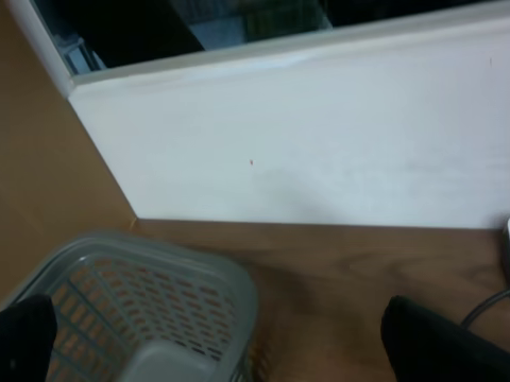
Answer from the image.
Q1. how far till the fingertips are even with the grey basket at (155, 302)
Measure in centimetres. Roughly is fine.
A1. 31 centimetres

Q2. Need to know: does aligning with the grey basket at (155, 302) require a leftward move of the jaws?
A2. Yes

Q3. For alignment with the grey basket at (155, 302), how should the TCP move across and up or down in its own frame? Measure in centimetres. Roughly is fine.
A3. Left: 9 centimetres, then down: 29 centimetres

